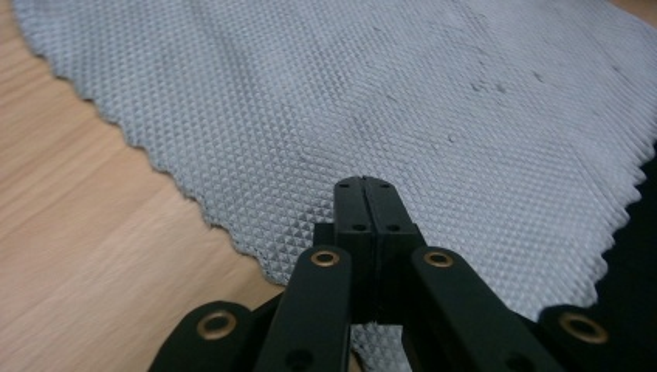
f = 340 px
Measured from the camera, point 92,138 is 14cm away.
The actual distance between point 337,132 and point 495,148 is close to 8cm.
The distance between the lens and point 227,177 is 13cm.
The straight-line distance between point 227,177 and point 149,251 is 4cm.
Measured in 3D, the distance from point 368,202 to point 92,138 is 12cm.
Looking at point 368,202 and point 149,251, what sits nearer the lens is point 368,202.
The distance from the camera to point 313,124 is 16cm.
